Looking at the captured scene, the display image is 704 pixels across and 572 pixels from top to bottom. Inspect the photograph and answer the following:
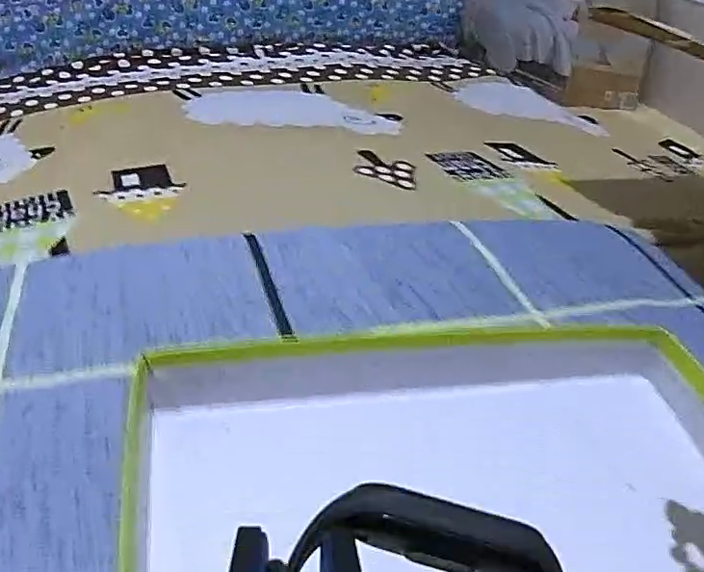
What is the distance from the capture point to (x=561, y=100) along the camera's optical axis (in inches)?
48.63

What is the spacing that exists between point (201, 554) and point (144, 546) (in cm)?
2.1

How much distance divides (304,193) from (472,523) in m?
0.57

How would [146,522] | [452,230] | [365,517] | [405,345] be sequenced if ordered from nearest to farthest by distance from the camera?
[365,517], [146,522], [405,345], [452,230]

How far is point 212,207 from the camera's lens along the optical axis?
606 mm

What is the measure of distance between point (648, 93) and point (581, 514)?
1.45 metres

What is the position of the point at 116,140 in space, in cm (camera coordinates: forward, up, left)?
(78.3, 21.8, 32.7)

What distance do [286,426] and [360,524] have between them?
14.3 centimetres

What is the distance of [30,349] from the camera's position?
285 millimetres

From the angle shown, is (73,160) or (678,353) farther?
(73,160)

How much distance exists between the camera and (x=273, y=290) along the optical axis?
348 millimetres

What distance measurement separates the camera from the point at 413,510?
117 millimetres

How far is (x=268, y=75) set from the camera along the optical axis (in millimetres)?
1160

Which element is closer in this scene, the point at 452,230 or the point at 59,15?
the point at 452,230

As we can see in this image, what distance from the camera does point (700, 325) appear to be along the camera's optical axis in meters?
0.38

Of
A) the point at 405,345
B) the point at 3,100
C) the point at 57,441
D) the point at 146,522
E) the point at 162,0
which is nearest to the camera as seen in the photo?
the point at 146,522

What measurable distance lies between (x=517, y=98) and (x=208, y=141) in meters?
0.72

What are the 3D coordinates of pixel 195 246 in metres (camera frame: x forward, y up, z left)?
(0.385, 0.028, 0.103)

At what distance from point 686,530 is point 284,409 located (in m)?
0.20

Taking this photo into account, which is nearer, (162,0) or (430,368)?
(430,368)

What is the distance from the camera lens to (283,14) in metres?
1.31

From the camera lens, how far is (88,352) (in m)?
0.29

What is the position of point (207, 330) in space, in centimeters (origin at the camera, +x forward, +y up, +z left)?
(31.1, -2.3, 7.7)
